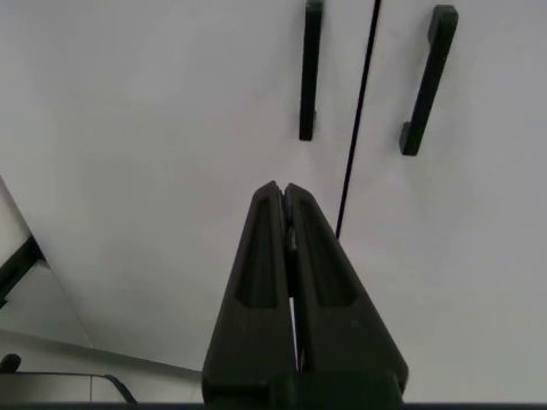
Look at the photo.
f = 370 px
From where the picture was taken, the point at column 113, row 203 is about 16.2 in away.
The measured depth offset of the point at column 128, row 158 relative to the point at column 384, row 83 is 3.1 in.
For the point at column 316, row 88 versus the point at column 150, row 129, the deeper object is the point at column 150, row 129.
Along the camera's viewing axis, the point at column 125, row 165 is 14.8 in out.
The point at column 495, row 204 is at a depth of 13.6 in.
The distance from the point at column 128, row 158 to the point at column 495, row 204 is 13.9 in.
